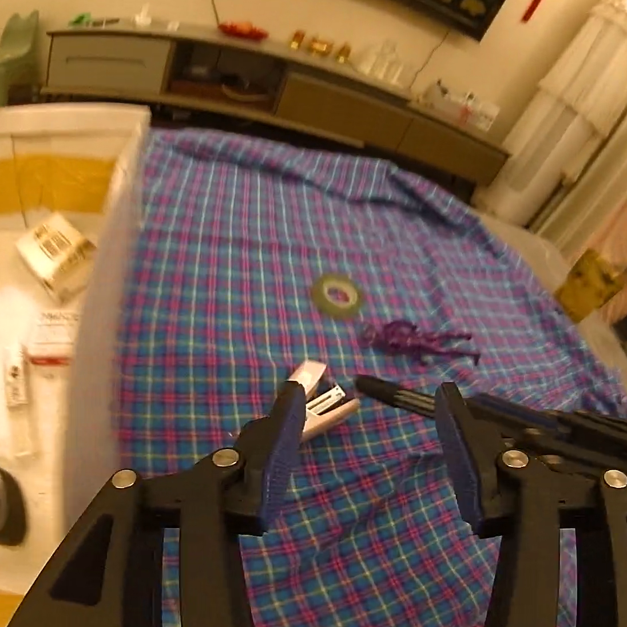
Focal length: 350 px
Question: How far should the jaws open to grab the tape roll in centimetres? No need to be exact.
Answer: 5

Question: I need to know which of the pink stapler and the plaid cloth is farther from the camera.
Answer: plaid cloth

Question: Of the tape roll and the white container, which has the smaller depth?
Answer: white container

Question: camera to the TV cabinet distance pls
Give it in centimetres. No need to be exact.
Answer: 136

